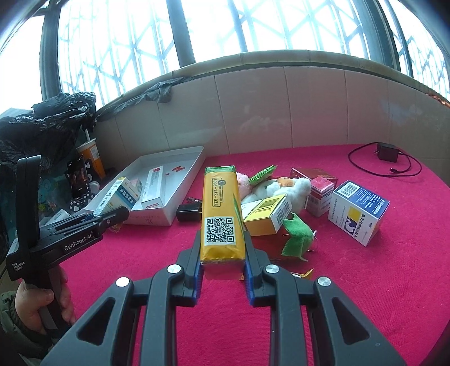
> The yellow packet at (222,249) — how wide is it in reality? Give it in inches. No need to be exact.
Just about 1 inch.
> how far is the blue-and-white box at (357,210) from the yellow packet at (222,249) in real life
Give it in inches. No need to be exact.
Best guess: 7 inches.
